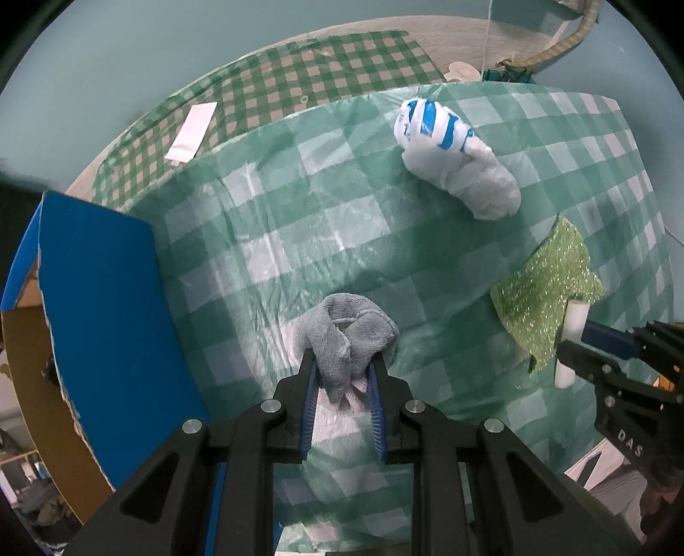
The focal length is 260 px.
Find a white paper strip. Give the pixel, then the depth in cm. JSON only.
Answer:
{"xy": [190, 132], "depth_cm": 54.1}

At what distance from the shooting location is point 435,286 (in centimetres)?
16.1

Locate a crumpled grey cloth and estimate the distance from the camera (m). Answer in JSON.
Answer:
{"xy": [354, 324], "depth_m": 0.113}

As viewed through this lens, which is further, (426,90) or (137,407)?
(426,90)

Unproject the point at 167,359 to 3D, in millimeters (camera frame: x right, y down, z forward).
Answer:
(-124, 51, 153)

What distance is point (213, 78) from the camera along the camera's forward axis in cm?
49.8

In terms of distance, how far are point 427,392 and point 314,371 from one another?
98 mm

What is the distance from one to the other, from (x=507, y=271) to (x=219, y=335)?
20.8 cm

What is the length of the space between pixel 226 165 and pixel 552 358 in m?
0.296

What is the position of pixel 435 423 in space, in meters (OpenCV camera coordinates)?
(0.029, 0.041, 0.068)

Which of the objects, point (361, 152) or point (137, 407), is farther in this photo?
point (361, 152)

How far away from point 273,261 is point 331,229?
0.044 meters

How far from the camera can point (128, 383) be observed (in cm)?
10.7

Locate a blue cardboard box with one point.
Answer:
(102,321)

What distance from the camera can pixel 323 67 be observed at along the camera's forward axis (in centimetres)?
51.4

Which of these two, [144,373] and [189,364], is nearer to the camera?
[144,373]

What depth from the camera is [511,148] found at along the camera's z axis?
0.515 ft

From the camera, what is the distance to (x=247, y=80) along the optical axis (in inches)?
20.30

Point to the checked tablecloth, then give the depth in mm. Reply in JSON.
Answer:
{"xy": [299, 223], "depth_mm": 169}

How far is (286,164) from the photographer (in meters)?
0.171

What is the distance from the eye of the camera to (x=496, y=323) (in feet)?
0.512
